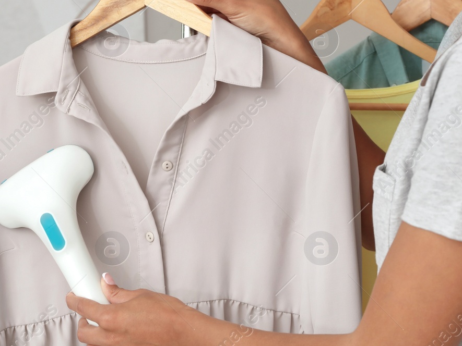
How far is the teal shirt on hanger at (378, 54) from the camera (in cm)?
138.8
